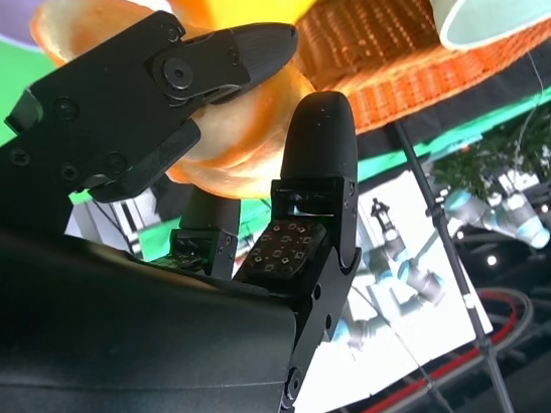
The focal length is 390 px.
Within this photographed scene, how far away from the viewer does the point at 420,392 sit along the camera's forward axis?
432.6cm

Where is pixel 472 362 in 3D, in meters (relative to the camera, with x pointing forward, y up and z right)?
(4.430, -1.812, 2.295)

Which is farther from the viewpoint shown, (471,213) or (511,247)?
(511,247)

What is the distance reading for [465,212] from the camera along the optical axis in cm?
166.5

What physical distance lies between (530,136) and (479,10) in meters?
4.596

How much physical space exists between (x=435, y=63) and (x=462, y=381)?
494.6 cm

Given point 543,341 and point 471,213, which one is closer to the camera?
point 471,213

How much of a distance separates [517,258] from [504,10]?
6.336 m

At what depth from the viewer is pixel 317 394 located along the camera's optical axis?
81.75 inches

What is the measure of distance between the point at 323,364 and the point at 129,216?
157.1 centimetres

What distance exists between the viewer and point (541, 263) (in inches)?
211.61

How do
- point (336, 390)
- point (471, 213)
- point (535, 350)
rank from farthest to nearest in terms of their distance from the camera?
point (535, 350) > point (336, 390) > point (471, 213)

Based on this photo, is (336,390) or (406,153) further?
(336,390)

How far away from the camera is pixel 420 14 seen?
0.899 feet

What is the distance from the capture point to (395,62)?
0.835 ft

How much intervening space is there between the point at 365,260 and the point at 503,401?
754 millimetres

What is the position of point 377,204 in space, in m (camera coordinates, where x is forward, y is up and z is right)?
(1.637, 0.006, 0.429)

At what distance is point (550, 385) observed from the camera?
3.431 m

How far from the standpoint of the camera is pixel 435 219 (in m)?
0.946

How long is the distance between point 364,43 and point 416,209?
2007 millimetres

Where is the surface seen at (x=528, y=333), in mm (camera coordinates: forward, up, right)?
(4320, -1461, 2892)

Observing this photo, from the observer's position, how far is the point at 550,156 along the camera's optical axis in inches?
156.47

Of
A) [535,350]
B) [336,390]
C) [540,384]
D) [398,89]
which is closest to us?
[398,89]
